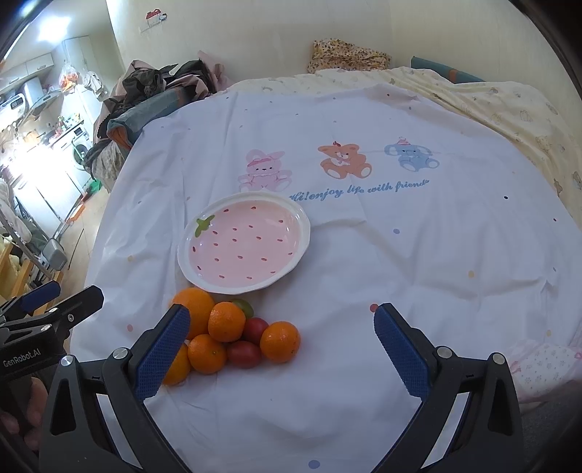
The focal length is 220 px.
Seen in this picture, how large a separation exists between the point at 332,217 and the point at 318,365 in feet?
0.712

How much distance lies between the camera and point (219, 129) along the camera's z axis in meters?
0.587

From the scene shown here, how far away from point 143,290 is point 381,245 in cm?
35.2

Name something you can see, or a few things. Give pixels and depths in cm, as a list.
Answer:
- empty strawberry plate [294, 250]: 30.6 cm
- white sheet [363, 272]: 27.0 cm
- fruit [227, 322]: 21.2 cm

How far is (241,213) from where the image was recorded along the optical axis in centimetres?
38.2

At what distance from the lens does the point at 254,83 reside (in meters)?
0.844

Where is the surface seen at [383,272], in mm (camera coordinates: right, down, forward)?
(130, 39, 265)

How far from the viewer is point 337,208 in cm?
35.0

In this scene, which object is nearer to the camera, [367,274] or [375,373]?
[375,373]

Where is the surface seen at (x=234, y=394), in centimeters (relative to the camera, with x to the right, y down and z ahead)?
(-4.9, 15.7, 18.8)

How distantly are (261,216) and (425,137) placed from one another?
0.482 meters

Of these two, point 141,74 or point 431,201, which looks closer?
point 431,201

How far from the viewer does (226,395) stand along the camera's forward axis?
18.8cm

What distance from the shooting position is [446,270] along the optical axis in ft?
0.795

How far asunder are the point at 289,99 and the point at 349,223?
2.161ft

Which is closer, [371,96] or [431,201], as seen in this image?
[431,201]

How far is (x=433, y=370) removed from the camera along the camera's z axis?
0.054 metres

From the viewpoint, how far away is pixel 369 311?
0.757ft
